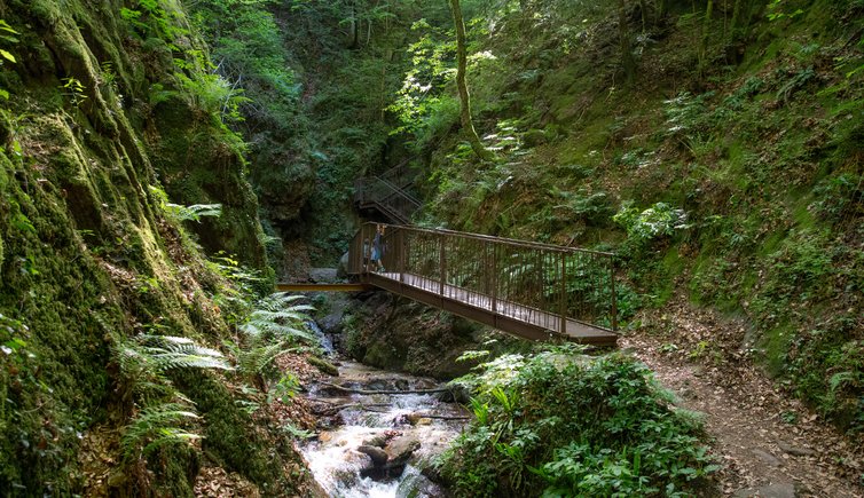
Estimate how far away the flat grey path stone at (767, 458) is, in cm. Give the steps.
Edges: (752, 449), (780, 465)
Real size ≈ 30.9 cm
Size in pixels = √((780 - 752)² + (465 - 449)²) = 32 px
Focal length ≈ 510 px
Depth = focal length × real size / size in pixels = 510 × 30.9 / 32 = 492.5 cm
